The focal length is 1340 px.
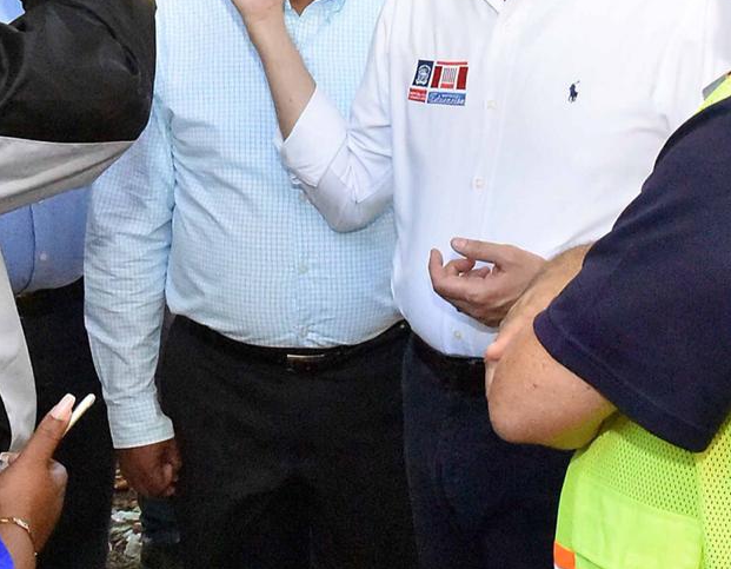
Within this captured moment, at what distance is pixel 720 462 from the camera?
1539 millimetres

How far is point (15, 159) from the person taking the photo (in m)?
2.20

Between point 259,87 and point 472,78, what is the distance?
1.74 feet

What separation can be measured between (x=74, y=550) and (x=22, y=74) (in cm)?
157

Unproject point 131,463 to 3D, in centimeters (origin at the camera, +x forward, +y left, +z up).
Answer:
(311, 54, -41)

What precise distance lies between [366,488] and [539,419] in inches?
56.8

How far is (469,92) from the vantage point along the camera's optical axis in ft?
8.77

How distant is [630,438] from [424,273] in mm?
1113

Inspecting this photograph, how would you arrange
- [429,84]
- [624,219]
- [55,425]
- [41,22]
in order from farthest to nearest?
[429,84] → [41,22] → [55,425] → [624,219]

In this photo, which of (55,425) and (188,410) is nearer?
(55,425)

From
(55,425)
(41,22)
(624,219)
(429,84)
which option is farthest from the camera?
(429,84)

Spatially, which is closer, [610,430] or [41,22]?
[610,430]

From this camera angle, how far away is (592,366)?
59.7 inches

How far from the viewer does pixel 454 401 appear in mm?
2623

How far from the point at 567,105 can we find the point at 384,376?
82cm

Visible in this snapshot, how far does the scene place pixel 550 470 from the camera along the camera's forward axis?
250 cm

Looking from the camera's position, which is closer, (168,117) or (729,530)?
(729,530)

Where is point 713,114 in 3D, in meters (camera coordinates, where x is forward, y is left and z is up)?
(1.46, -0.38, 0.19)

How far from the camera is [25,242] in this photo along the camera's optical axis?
3.13 metres

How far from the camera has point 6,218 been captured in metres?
3.09

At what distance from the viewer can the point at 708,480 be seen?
155 centimetres

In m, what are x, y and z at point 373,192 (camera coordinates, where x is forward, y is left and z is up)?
(2.93, -0.02, 0.20)

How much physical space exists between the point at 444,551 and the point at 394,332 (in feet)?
1.87
